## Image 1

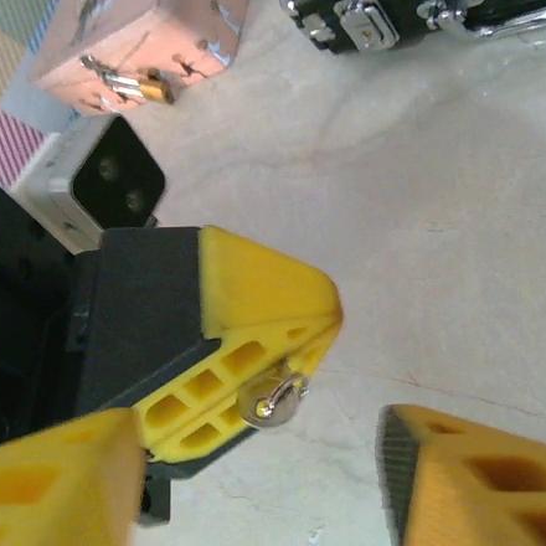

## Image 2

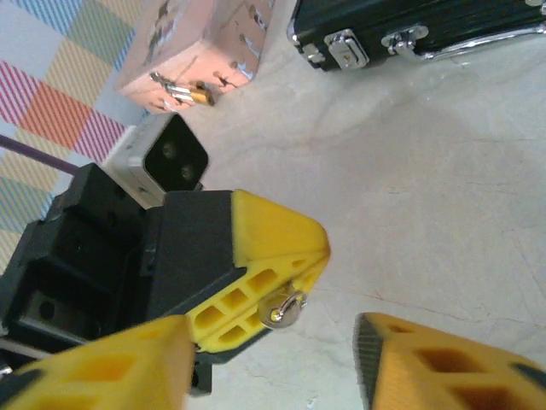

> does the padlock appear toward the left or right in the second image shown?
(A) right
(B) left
B
